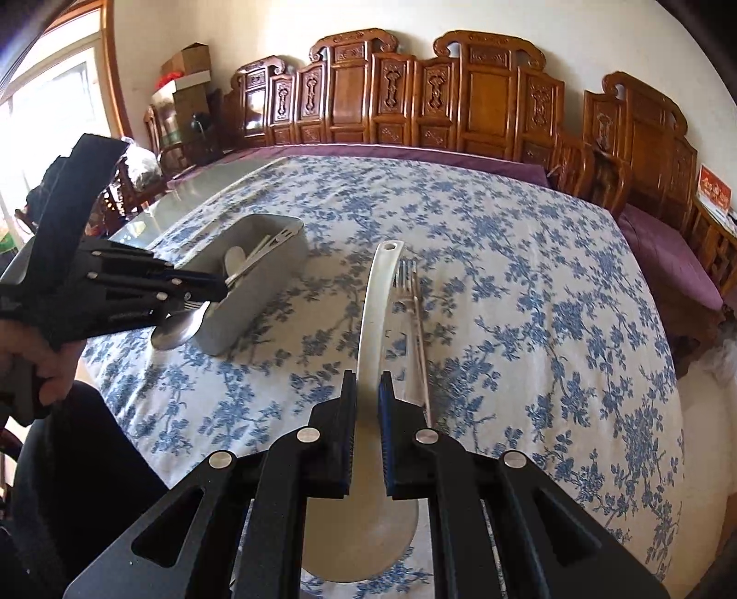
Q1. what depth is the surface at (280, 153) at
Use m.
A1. 1.310 meters.

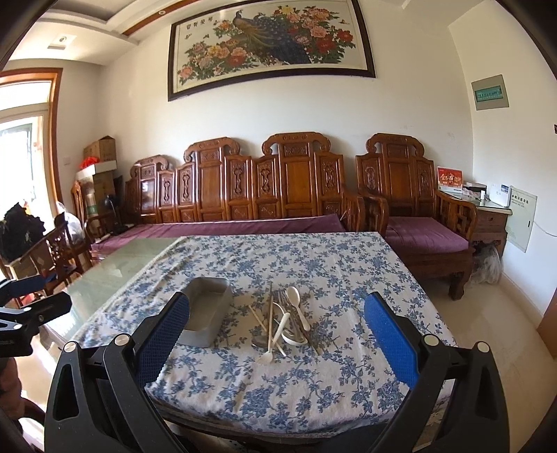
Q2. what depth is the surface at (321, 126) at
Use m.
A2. 1.502 meters.

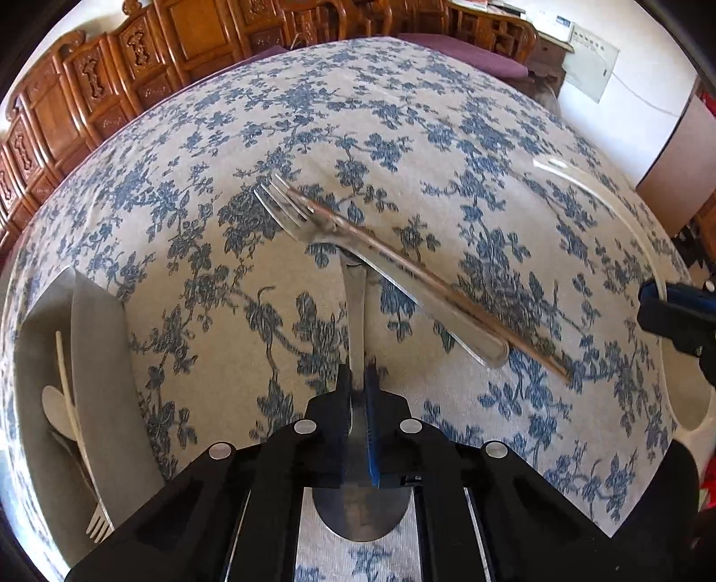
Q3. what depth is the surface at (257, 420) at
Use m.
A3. 0.123 meters.

